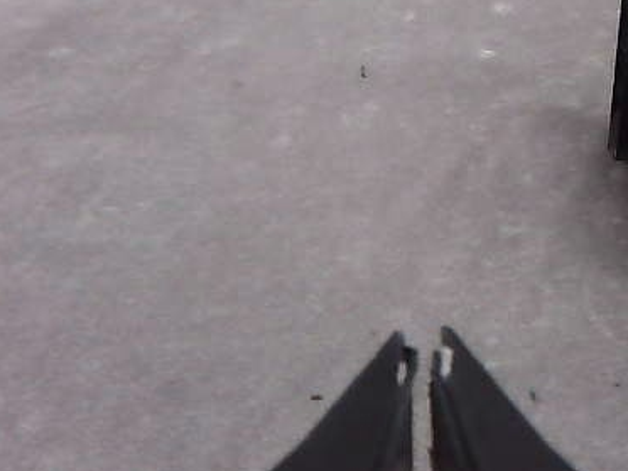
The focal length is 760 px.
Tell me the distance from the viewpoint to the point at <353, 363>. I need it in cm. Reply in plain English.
It's roughly 27.8 cm from the lens.

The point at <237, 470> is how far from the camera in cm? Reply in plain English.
Estimated at 25.2 cm.

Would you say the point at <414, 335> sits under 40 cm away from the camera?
Yes

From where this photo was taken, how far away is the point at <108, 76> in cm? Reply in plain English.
50.4 cm or so.

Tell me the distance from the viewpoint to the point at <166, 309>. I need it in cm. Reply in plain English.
The camera is 31.7 cm from the point at <166, 309>.

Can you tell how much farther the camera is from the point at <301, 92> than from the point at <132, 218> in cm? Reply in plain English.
Estimated 7.9 cm.

